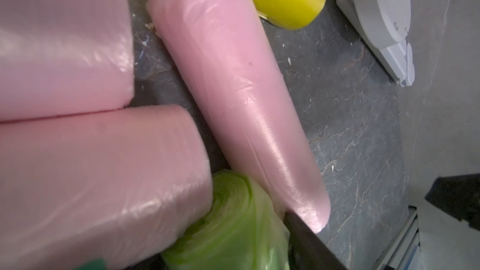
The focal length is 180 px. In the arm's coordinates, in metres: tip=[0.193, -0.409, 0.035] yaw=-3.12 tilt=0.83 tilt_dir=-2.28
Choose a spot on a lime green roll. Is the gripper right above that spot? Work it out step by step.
Lime green roll: at (236, 238)
Spot straight below the gripper: (225, 226)
Gap right in the picture ≈ -0.016 m (as if seen from straight overhead; perspective puts the point's pixel right of the landing spot)
Gap up in the picture ≈ 0.009 m (as if seen from straight overhead; perspective puts the point's pixel below the landing spot)
Picture right, in the arm's axes = (cos(yaw), sin(yaw)) = (cos(-3.12), sin(-3.12)) = (-1.000, -0.022)
Picture up, in the arm's axes = (-sin(yaw), cos(yaw)) = (0.022, -1.000)
Move = gap right × picture right + gap up × picture up = -0.016 × (-1.000, -0.022) + 0.009 × (0.022, -1.000) = (0.016, -0.009) m
Goal = tip + move = (0.193, -0.409) + (0.016, -0.009) = (0.209, -0.418) m
Length of the move = √(0.016² + (-0.009)²) = 0.018 m
Lined up (within 0.02 m)? 0.018 < 0.02, so yes
